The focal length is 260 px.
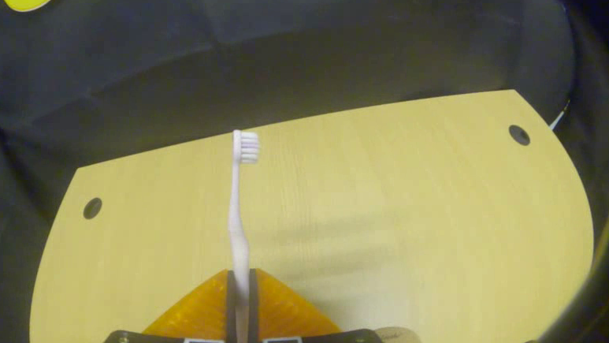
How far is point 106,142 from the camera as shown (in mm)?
483

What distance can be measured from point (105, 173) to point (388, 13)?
694 millimetres

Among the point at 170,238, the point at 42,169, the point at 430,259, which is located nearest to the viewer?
the point at 430,259

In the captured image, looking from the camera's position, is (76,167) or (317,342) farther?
(76,167)

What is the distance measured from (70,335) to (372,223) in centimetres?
52.2

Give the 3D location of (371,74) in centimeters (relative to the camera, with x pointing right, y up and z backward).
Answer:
(12.8, 19.2, -42.6)

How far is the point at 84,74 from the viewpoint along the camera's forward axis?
1.091ft

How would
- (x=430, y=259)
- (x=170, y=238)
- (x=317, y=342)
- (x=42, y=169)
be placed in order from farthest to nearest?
(x=42, y=169) → (x=170, y=238) → (x=430, y=259) → (x=317, y=342)

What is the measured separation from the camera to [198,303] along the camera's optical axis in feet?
0.309

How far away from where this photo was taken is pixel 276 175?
0.407 meters

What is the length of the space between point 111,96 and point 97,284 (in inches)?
15.95

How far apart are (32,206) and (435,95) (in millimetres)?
1138

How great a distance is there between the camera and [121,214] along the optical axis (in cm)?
38.1

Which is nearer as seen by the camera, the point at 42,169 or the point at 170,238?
the point at 170,238

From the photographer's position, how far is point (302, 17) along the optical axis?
0.325 metres

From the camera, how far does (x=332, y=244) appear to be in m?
0.311

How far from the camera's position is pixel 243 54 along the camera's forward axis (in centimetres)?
36.6

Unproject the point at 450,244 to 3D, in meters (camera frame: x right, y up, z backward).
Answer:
(0.190, -0.096, -0.278)

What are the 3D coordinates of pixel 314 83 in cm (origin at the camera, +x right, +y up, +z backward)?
(2.5, 17.1, -43.2)

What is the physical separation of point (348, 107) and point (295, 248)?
0.315m

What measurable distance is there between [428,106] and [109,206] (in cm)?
66.9

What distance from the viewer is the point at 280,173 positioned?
41.0cm

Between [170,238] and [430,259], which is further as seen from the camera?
[170,238]
